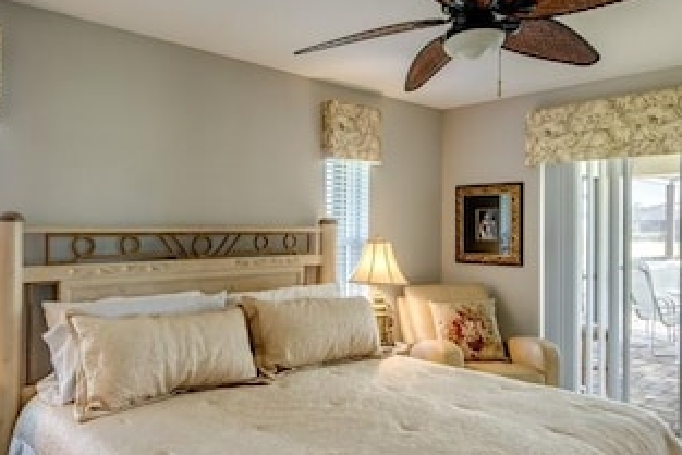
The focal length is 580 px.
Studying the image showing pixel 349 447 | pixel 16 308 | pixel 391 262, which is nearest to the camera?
pixel 349 447

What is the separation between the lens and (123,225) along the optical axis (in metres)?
3.01

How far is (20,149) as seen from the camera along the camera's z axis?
2664mm

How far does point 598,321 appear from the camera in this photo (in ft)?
14.8

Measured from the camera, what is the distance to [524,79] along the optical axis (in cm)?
420

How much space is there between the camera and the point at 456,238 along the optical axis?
5.03 metres

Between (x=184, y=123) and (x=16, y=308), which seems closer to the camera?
(x=16, y=308)

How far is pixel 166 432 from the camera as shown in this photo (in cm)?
195

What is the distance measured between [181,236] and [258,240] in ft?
1.88

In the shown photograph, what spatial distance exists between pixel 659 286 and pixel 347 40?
3.30m

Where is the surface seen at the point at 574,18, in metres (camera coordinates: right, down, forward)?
(1.14, -1.03, 3.09)

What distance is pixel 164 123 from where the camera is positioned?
10.6 feet

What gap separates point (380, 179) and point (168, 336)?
8.36 feet

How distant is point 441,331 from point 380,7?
2345 millimetres

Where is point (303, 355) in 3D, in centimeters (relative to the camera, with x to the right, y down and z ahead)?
(-20, 65, 287)

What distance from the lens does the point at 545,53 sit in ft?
8.25

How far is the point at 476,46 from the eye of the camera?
2.06 m

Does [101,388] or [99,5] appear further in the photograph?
[99,5]

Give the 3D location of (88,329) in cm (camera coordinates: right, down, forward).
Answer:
(-103, 42, 227)

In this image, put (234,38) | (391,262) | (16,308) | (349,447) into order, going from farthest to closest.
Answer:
(391,262)
(234,38)
(16,308)
(349,447)

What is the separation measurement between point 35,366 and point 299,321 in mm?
1285

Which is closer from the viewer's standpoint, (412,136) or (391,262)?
(391,262)

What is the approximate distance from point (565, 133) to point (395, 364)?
2.29 m
